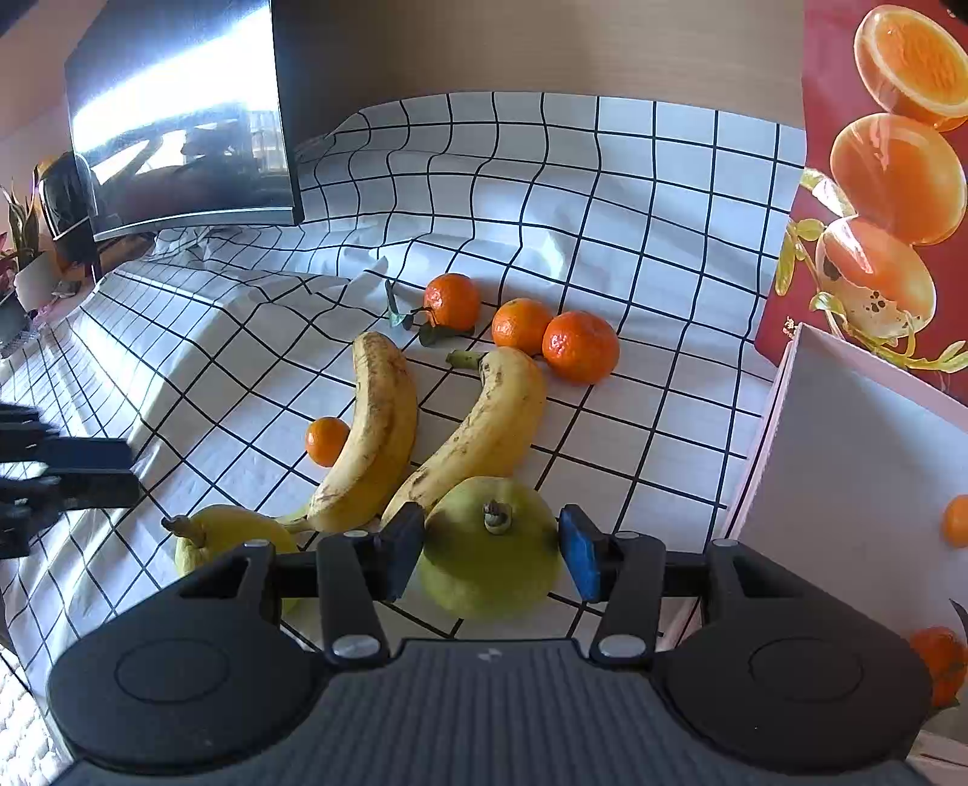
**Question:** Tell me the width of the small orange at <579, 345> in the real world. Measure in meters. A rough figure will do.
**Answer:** 0.05 metres

